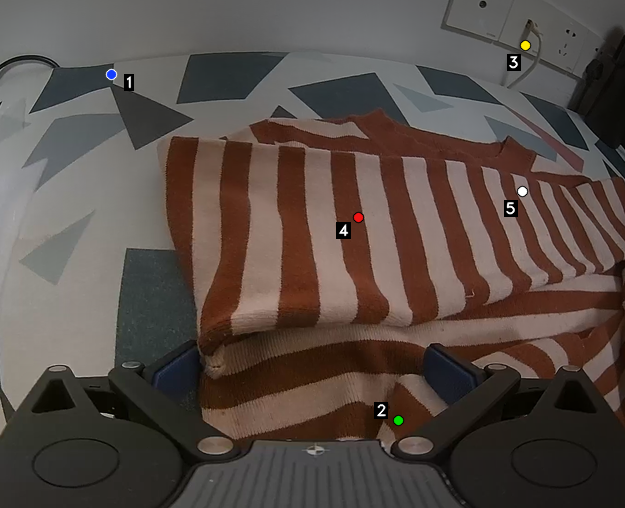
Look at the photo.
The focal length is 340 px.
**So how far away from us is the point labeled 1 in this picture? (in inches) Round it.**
about 11 inches

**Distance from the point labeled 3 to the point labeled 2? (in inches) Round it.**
about 19 inches

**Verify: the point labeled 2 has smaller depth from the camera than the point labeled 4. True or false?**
true

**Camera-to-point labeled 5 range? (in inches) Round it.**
about 9 inches

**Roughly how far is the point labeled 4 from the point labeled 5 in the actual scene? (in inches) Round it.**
about 6 inches

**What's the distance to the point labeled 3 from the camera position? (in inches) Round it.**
about 13 inches

